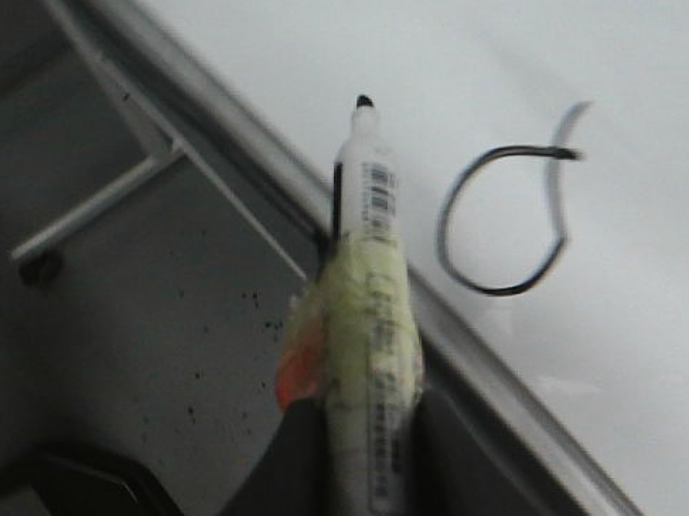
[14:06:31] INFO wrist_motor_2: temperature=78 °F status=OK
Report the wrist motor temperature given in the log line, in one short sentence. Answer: The wrist motor temperature is 78 °F.
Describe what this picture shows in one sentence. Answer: A gripper holds a white marker with a black tip over a white, metal-edged surface that has a dark, uneven loop on it, with a grey floor below.
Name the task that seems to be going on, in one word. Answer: Drawing
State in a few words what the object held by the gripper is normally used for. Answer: Writing or drawing
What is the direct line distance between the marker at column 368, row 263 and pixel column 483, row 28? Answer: 13.1 cm
